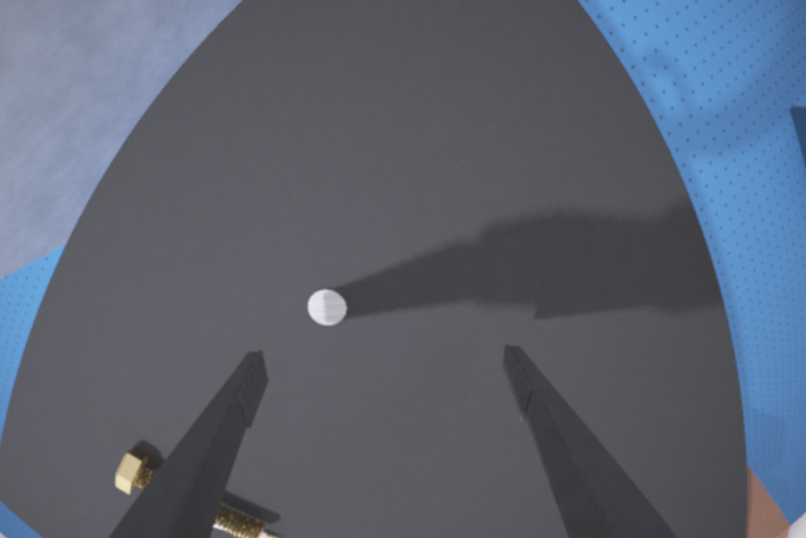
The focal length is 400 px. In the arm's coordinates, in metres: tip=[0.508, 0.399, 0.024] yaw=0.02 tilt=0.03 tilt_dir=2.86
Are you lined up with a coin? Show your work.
Coin: pixel (327, 306)
Where the gripper would land: (385, 316)
Offset right in the image ≈ -0.029 m
Offset up in the image ≈ 0.007 m
Image right, in the arm's axes = (cos(yaw), sin(yaw)) = (cos(0.02), sin(0.02)) = (1.000, 0.020)
Image up, in the arm's axes = (-sin(yaw), cos(yaw)) = (-0.020, 1.000)
Move = offset right × image right + offset up × image up = -0.029 × (1.000, 0.020) + 0.007 × (-0.020, 1.000) = (-0.029, 0.006) m
Goal = tip + move = (0.508, 0.399) + (-0.029, 0.006) = (0.479, 0.405) m
Distance to move = √((-0.029)² + 0.006²) = 0.030 m
Lined up (within 0.02 m)? 0.030 ≥ 0.02, so no
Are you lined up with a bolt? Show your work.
Bolt: pixel (141, 474)
Where the gripper would land: (385, 316)
Offset right in the image ≈ -0.180 m
Offset up in the image ≈ -0.116 m
Image right, in the arm's axes = (cos(yaw), sin(yaw)) = (cos(0.02), sin(0.02)) = (1.000, 0.020)
Image up, in the arm's axes = (-sin(yaw), cos(yaw)) = (-0.020, 1.000)
Move = offset right × image right + offset up × image up = -0.180 × (1.000, 0.020) + (-0.116) × (-0.020, 1.000) = (-0.178, -0.120) m
Goal = tip + move = (0.508, 0.399) + (-0.178, -0.120) = (0.330, 0.279) m
Distance to move = √((-0.178)² + (-0.120)²) = 0.215 m
Lined up (within 0.02 m)? 0.215 ≥ 0.02, so no
